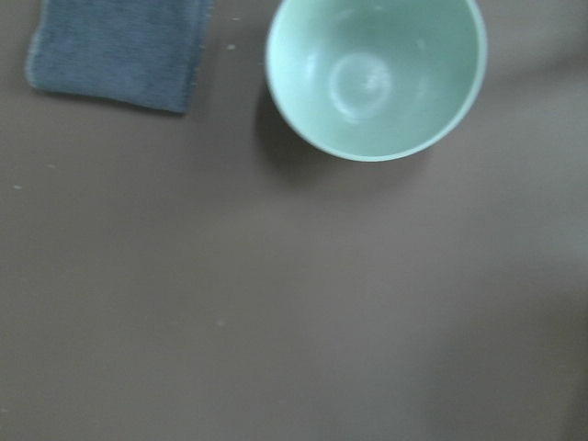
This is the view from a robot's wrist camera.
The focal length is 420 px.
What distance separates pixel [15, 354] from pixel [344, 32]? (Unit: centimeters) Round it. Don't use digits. thirty-six centimetres
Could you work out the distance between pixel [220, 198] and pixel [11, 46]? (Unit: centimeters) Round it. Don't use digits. twenty-one centimetres
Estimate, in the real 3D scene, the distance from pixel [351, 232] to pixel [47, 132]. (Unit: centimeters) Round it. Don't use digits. twenty-five centimetres
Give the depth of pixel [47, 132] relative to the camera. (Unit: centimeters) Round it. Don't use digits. thirty-three centimetres
